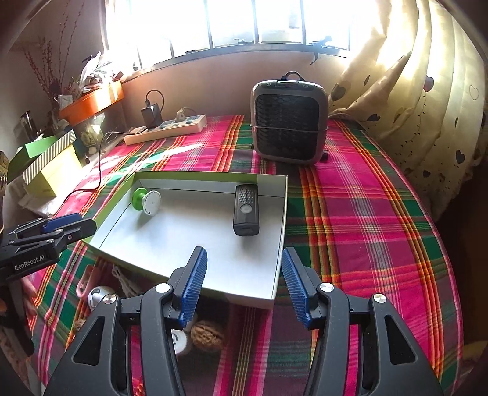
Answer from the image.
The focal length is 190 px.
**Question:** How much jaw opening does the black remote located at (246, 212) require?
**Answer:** 2.6 cm

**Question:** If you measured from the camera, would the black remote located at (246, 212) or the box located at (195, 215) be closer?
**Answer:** The black remote

